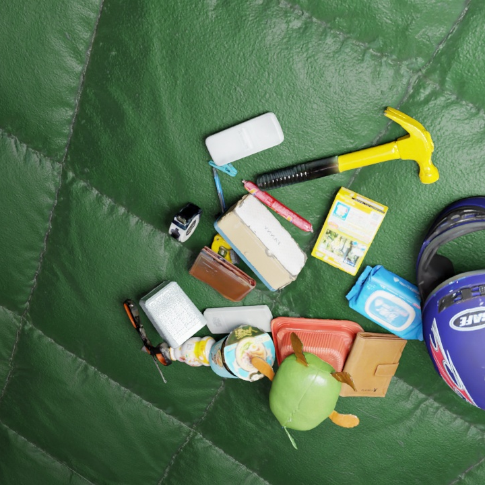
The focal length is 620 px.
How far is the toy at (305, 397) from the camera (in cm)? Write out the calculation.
Edge pixels: (296, 334), (332, 422)
True size across the line of sight ~ 17.5 cm
Apparent size = sqrt((332 - 296)**2 + (422 - 334)**2) = 95 px
Depth = focal length * true size / apparent size = 620 * 17.5 / 95 = 114.2 cm
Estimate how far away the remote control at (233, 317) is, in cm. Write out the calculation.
Edge pixels: (206, 320), (272, 317)
True size across the line of sight ~ 13.6 cm
Apparent size = sqrt((272 - 206)**2 + (320 - 317)**2) = 66 px
Depth = focal length * true size / apparent size = 620 * 13.6 / 66 = 127.8 cm
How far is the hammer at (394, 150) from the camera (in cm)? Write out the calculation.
Edge pixels: (255, 180), (439, 172)
True size across the line of sight ~ 29.8 cm
Apparent size = sqrt((439 - 255)**2 + (180 - 172)**2) = 184 px
Depth = focal length * true size / apparent size = 620 * 29.8 / 184 = 100.4 cm
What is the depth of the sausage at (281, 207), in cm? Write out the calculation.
Edge pixels: (242, 181), (313, 231)
True size across the line of sight ~ 15.4 cm
Apparent size = sqrt((313 - 242)**2 + (231 - 181)**2) = 87 px
Depth = focal length * true size / apparent size = 620 * 15.4 / 87 = 109.7 cm
